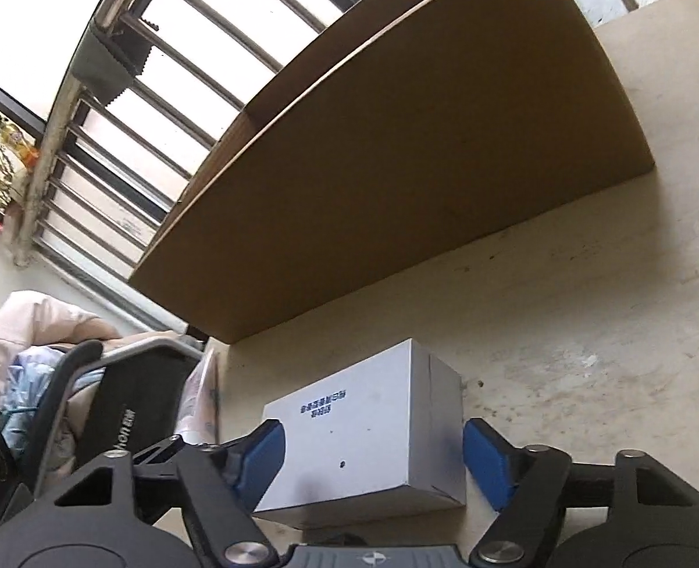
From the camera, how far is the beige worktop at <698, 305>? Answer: ~11.4 cm
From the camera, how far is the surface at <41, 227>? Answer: ~117.0 cm
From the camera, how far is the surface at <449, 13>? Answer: ~13.2 cm
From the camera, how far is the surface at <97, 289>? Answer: ~135.5 cm
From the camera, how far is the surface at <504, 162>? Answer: ~18.0 cm
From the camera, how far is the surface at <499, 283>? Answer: ~19.3 cm
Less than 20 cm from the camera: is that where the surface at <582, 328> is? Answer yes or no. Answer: yes
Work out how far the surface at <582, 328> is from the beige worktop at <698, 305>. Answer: ~4.7 cm
